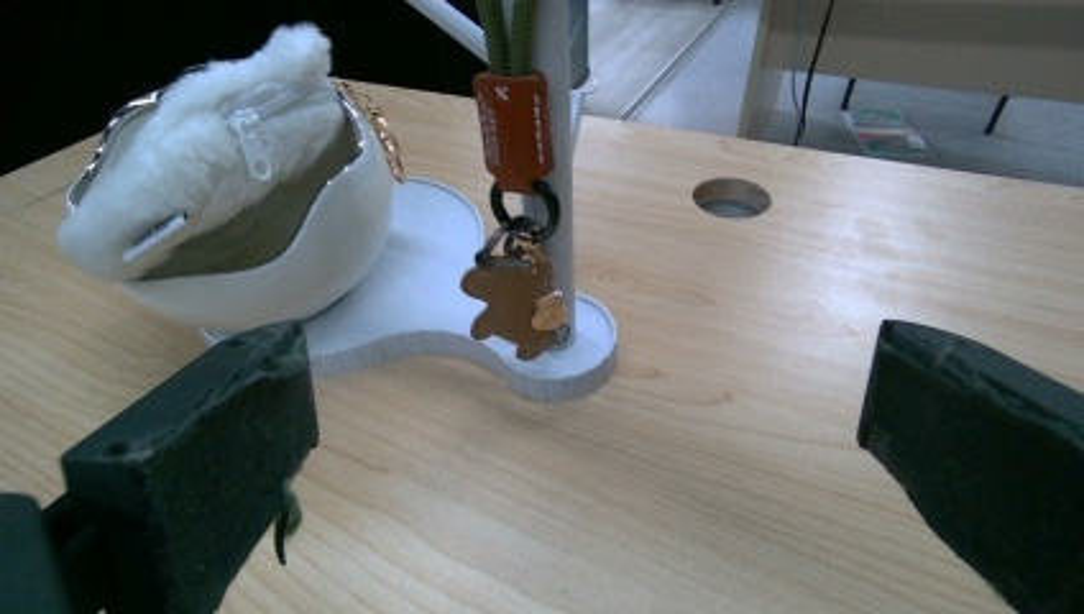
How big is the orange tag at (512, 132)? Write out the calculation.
Physical size ~ 3.6 cm
Endpoints: (510, 79), (516, 191)
Size in pixels = sqrt((516 - 510)**2 + (191 - 79)**2) = 112 px
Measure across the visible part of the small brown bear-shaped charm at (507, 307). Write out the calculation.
Physical size ~ 3.2 cm
Endpoints: (480, 314), (557, 297)
Size in pixels = sqrt((557 - 480)**2 + (314 - 297)**2) = 79 px
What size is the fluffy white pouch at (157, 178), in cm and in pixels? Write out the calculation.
Physical size ~ 11.1 cm
Endpoints: (59, 240), (328, 72)
Size in pixels = sqrt((328 - 59)**2 + (240 - 72)**2) = 317 px
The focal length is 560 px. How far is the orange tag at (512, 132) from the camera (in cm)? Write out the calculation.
Depth = focal length * physical size / size in pixels = 560 * 3.6 / 112 = 18.0 cm
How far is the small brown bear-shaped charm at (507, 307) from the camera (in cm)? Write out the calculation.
Depth = focal length * physical size / size in pixels = 560 * 3.2 / 79 = 22.7 cm
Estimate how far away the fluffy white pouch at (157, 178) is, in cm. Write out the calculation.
Depth = focal length * physical size / size in pixels = 560 * 11.1 / 317 = 19.6 cm
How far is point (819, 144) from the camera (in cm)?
169.8
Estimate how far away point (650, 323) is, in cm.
28.4
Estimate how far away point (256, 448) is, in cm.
7.0
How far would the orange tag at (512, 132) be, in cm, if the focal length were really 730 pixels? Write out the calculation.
Depth = focal length * physical size / size in pixels = 730 * 3.6 / 112 = 23.5 cm
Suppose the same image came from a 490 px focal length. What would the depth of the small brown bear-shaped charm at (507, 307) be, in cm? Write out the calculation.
Depth = focal length * physical size / size in pixels = 490 * 3.2 / 79 = 19.8 cm
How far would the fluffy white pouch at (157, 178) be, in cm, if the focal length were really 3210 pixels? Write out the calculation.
Depth = focal length * physical size / size in pixels = 3210 * 11.1 / 317 = 112.4 cm
